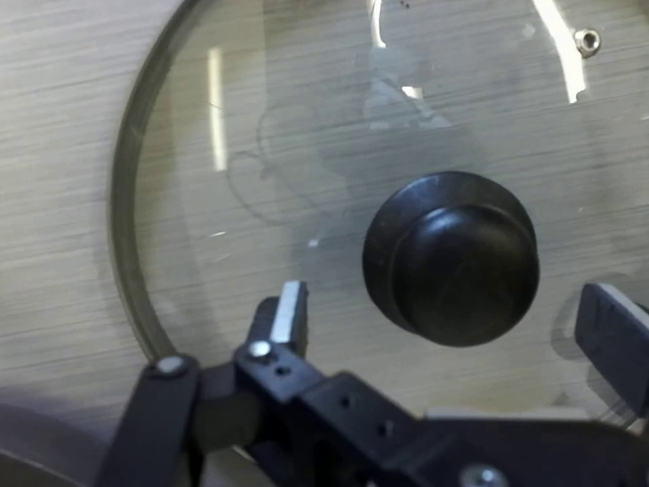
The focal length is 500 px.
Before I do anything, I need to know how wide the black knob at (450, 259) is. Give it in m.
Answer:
0.056 metres
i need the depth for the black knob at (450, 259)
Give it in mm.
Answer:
147 millimetres
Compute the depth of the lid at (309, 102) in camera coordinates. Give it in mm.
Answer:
190 millimetres
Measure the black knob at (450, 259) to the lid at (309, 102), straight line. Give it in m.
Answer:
0.086 metres
